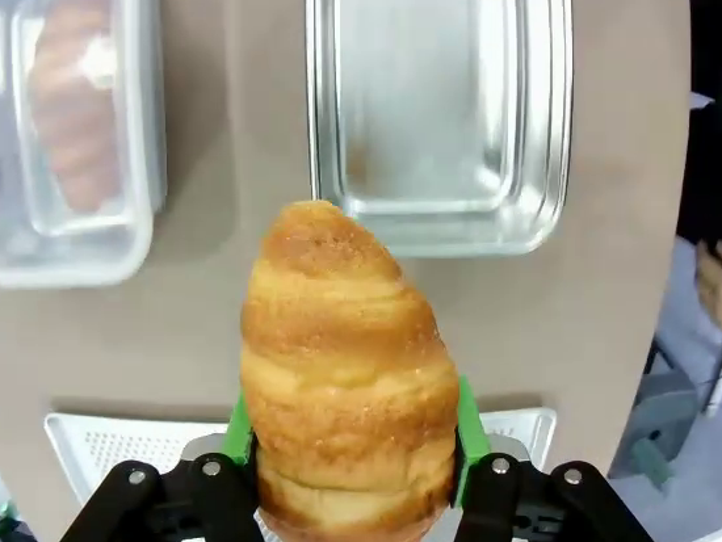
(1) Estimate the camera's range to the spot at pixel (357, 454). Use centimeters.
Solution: 9.7 centimeters.
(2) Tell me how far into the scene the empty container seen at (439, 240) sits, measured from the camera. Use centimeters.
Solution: The camera is 23.8 centimeters from the empty container seen at (439, 240).
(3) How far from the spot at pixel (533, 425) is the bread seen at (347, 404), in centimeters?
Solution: Roughly 29.7 centimeters in a straight line.
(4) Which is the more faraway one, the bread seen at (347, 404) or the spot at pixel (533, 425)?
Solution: The spot at pixel (533, 425), I'd say.
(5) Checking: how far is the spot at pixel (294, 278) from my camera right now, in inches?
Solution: 4.0 inches, roughly.
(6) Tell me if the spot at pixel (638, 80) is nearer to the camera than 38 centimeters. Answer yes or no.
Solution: Yes
